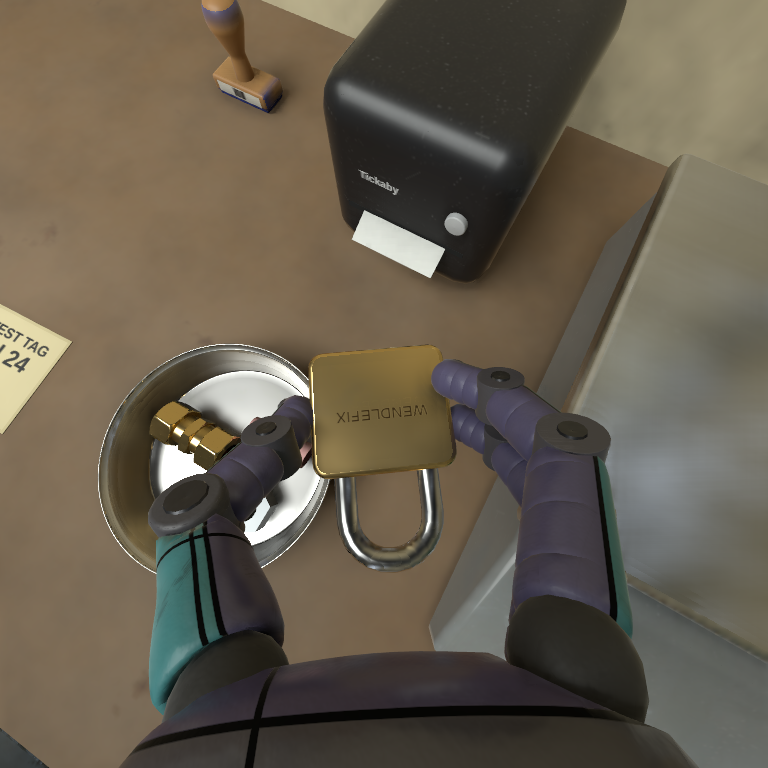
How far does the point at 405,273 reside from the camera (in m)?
0.285

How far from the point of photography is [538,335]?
271 mm

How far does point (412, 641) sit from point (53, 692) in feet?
0.783

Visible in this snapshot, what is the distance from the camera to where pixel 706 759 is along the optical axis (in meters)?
0.157

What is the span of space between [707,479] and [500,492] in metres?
0.098

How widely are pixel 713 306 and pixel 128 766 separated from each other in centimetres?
24.2

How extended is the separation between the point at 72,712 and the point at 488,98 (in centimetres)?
44.0

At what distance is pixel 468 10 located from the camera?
0.579ft

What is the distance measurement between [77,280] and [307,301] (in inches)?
7.99

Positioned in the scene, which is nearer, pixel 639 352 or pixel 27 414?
pixel 639 352

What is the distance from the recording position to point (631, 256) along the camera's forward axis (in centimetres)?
17.7

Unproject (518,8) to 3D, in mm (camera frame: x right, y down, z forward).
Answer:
(73, -204, 177)

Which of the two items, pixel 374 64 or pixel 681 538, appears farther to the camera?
pixel 374 64

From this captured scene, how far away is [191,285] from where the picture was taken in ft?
0.929

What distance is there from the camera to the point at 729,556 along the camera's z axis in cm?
13.7

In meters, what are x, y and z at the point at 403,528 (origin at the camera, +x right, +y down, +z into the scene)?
(0.014, 0.105, 0.237)

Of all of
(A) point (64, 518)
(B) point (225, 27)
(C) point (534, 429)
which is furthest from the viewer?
(B) point (225, 27)

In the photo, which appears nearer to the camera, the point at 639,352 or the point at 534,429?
the point at 534,429

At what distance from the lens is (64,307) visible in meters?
0.279

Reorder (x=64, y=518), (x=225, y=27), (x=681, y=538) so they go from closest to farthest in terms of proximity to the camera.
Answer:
(x=681, y=538), (x=64, y=518), (x=225, y=27)

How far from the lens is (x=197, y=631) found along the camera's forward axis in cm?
4.0

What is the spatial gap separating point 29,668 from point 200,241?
0.335 meters

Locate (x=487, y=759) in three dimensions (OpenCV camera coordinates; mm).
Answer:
(7, 26, 23)
